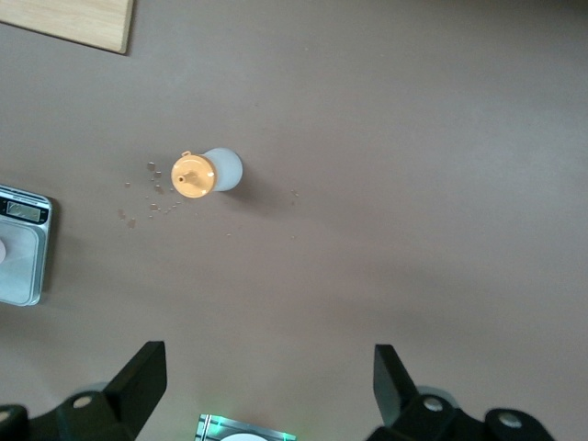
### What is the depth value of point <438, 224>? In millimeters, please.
605 mm

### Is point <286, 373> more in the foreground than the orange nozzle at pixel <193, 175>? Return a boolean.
false

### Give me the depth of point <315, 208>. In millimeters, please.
605 mm

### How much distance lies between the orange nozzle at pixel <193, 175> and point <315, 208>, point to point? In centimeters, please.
23.6 cm

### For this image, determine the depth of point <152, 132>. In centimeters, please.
58.5 cm

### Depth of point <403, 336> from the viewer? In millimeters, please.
648 mm

